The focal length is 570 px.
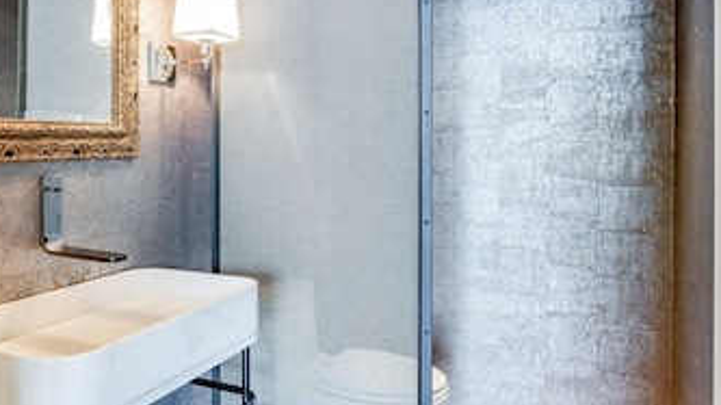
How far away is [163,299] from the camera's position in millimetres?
1666

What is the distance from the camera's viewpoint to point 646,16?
237 centimetres

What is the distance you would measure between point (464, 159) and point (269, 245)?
3.72 ft

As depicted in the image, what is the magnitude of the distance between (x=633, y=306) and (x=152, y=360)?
79.1 inches

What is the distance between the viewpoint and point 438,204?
2.74 m

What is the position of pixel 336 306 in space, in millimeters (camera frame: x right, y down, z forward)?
(-81, 325, 1840)

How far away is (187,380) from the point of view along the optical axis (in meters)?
1.34

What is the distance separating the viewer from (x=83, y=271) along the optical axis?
157 cm

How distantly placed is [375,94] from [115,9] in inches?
31.6

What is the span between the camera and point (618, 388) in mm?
2519

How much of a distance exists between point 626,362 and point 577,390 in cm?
24

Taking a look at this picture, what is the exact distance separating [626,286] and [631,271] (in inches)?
2.6

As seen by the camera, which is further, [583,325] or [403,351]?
[583,325]

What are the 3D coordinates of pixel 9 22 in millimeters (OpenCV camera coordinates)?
(-855, -438, 1328)

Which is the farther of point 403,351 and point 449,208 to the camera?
point 449,208

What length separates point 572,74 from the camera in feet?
8.12

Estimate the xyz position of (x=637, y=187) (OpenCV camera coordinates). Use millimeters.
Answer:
(1132, -70, 2423)

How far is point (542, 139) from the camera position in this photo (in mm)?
2543

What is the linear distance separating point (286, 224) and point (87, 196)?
621 mm

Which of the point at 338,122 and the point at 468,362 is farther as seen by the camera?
the point at 468,362

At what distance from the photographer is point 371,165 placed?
1.76m
